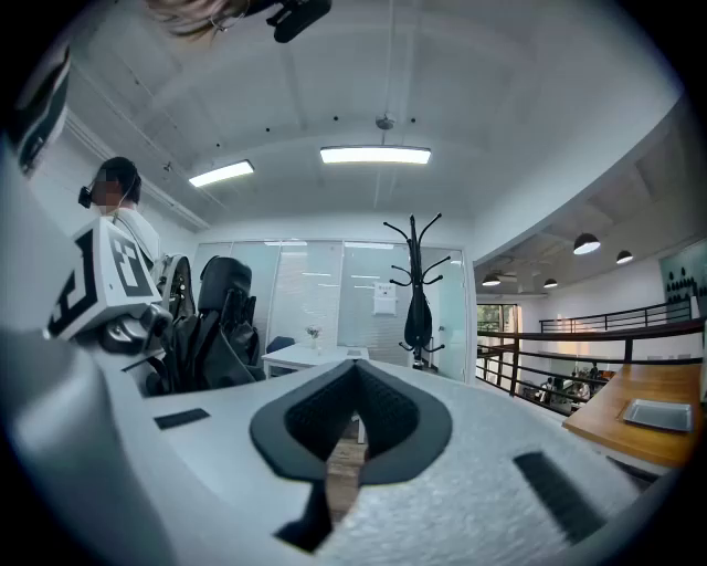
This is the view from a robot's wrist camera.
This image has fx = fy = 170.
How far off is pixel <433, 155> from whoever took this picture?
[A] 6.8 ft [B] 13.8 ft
[A] 6.8 ft
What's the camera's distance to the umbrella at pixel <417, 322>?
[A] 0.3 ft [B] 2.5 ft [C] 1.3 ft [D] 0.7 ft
[B] 2.5 ft
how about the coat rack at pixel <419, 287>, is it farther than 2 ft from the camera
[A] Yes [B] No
[A] Yes
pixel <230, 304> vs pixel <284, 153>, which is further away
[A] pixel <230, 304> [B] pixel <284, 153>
[B] pixel <284, 153>
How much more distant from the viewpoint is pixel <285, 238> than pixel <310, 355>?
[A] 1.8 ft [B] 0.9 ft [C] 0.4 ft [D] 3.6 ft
[D] 3.6 ft
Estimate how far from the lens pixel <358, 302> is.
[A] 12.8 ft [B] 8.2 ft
[B] 8.2 ft
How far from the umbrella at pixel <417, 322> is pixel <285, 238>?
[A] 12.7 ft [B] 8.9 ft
[B] 8.9 ft
